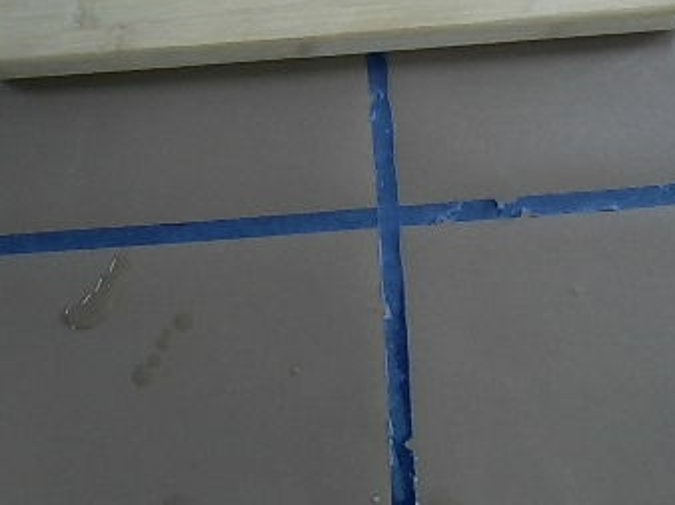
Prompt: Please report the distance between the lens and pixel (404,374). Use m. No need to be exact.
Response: I'd say 0.39 meters.

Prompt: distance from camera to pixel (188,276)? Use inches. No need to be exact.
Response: I'd say 17 inches.

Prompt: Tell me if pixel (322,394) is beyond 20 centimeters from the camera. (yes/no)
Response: yes

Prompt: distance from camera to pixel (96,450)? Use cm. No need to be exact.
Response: Looks like 40 centimeters.

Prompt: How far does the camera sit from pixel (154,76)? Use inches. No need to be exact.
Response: Maybe 18 inches.

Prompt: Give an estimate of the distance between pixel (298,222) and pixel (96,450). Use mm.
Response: It comes to 134 millimeters.

